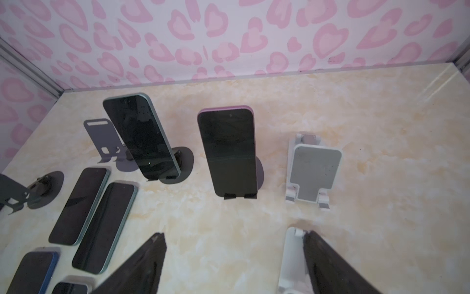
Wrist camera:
Operator: To shove the teal-edged phone at pixel column 141, row 136 toward the middle of the image, which side of it do you press on, left or right?
Robot: left
Operator: If the purple-edged phone at pixel column 229, row 153 and the teal-edged phone at pixel column 141, row 136 swapped places, would the purple-edged phone at pixel column 229, row 153 end up farther left in the picture?
Robot: yes
